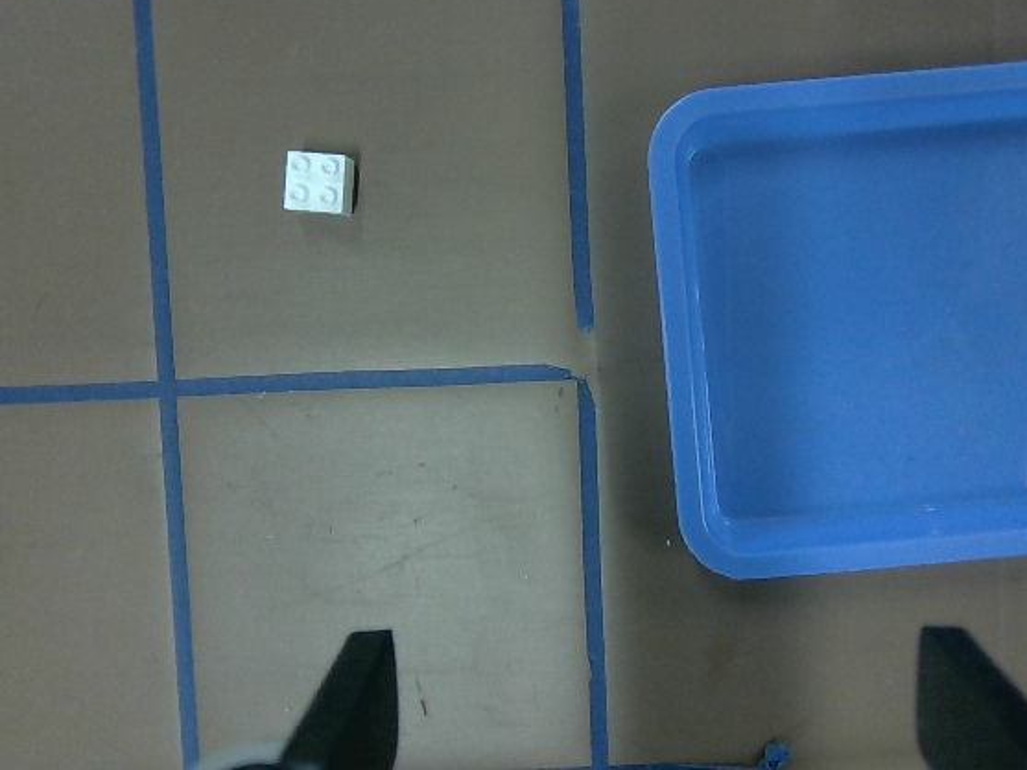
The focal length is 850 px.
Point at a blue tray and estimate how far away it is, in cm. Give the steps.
Location: (919, 299)
Endpoints: (911, 72), (951, 558)
Size in the image = √((951 - 911)² + (558 - 72)²) = 488 px
Actual size ≈ 26.3 cm
Distance from the camera = focal length × actual size / size in the image = 850 × 26.3 / 488 = 45.8 cm
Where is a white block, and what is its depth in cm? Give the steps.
Location: (318, 179)
Endpoints: (287, 181), (353, 185)
Size in the image = √((353 - 287)² + (185 - 181)²) = 66 px
Actual size ≈ 3.5 cm
Distance from the camera = focal length × actual size / size in the image = 850 × 3.5 / 66 = 45.1 cm
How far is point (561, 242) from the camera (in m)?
0.487
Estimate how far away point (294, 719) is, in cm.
50.3
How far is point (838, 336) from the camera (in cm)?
48.9
